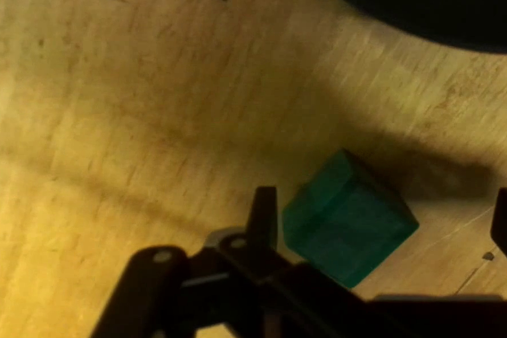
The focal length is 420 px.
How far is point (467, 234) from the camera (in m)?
0.187
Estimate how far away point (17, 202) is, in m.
0.169
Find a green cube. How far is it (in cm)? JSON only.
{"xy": [351, 228], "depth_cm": 14.7}
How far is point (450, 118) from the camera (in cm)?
16.7
